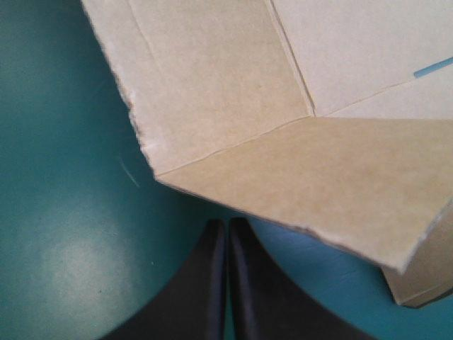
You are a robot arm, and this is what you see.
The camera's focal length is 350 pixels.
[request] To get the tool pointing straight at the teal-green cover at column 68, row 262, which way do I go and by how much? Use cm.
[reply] left by 8.0 cm; down by 4.4 cm
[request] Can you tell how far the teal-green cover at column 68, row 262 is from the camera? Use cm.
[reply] 18.0 cm
